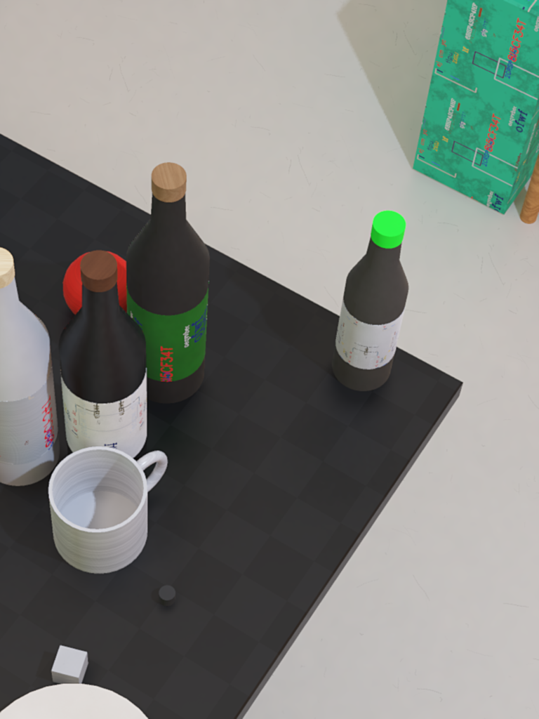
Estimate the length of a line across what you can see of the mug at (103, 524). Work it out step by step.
Physical size ≈ 11.7 cm
Opposite edges: (100, 573), (109, 448)
Size in pixels = √((109 − 100)² + (573 − 448)²) = 125 px
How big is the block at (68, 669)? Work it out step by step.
Physical size ≈ 3.1 cm
Opposite edges: (65, 683), (74, 649)
Size in pixels = √((74 − 65)² + (683 − 649)²) = 35 px
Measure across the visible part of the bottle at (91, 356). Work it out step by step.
Physical size ≈ 7.4 cm
Opposite edges: (60, 357), (145, 355)
Size in pixels = √((145 − 60)² + (357 − 355)²) = 85 px
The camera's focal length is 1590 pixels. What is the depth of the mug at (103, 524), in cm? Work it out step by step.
Distance from the camera = focal length × physical size / size in pixels = 1590 × 11.7 / 125 = 148.8 cm
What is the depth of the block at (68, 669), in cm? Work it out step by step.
Distance from the camera = focal length × physical size / size in pixels = 1590 × 3.1 / 35 = 140.8 cm
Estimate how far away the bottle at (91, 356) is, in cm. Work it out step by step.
Distance from the camera = focal length × physical size / size in pixels = 1590 × 7.4 / 85 = 138.4 cm
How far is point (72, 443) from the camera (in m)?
1.48
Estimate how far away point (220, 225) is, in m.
2.56
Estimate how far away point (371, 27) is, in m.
2.83
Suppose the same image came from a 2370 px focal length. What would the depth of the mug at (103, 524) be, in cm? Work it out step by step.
Distance from the camera = focal length × physical size / size in pixels = 2370 × 11.7 / 125 = 221.8 cm
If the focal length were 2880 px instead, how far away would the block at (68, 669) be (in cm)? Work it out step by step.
Distance from the camera = focal length × physical size / size in pixels = 2880 × 3.1 / 35 = 255.1 cm
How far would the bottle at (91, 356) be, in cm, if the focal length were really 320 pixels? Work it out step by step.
Distance from the camera = focal length × physical size / size in pixels = 320 × 7.4 / 85 = 27.9 cm
